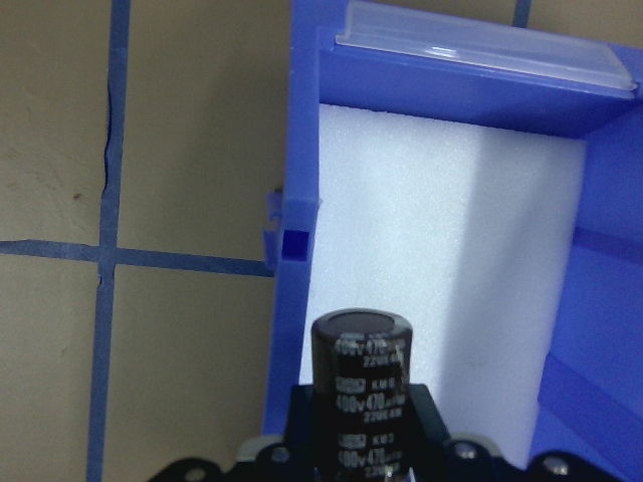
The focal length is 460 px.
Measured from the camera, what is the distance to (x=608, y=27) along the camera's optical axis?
0.961 ft

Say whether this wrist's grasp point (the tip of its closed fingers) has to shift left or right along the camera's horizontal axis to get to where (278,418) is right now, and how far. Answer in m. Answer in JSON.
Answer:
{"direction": "left", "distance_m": 0.029}

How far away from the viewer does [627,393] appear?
24.6 cm

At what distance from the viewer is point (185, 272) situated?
0.285 meters

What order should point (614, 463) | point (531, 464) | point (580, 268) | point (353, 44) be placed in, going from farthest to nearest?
point (580, 268) → point (614, 463) → point (353, 44) → point (531, 464)

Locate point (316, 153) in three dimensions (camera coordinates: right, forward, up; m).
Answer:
(-0.004, 0.166, 0.030)

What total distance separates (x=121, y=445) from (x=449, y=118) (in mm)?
291

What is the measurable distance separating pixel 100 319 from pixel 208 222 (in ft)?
0.292

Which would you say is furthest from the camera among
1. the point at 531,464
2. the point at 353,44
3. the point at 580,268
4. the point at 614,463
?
the point at 580,268

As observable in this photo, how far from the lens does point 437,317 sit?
30.1 cm

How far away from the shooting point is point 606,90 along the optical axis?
236mm

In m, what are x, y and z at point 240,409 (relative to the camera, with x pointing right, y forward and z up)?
(-0.057, 0.306, -0.113)

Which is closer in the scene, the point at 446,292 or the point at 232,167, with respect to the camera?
the point at 232,167

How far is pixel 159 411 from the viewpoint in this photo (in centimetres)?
29.8

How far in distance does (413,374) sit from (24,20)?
1.008ft

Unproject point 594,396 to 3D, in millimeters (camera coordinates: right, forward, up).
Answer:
(155, 268, -92)

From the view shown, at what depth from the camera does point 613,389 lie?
0.255 metres

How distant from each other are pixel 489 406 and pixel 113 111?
304 mm

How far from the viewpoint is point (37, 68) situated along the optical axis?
253mm

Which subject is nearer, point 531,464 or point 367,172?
point 531,464

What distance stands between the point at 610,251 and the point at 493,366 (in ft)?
0.347

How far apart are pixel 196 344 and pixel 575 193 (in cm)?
26.0

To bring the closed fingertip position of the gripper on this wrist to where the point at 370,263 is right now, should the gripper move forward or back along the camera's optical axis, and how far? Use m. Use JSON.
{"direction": "forward", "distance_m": 0.130}

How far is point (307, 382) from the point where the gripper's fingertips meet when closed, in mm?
72

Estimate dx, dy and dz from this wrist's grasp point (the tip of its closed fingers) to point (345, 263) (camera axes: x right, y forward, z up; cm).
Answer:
(0.0, 12.7, 4.4)

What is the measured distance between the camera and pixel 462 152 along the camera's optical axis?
0.933 feet
